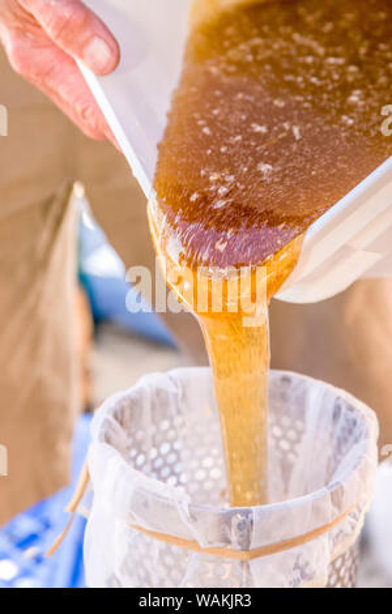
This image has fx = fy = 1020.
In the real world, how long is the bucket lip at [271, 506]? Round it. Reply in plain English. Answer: It comes to about 20 cm.
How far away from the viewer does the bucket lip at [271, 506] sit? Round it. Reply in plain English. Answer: 71 cm or so.
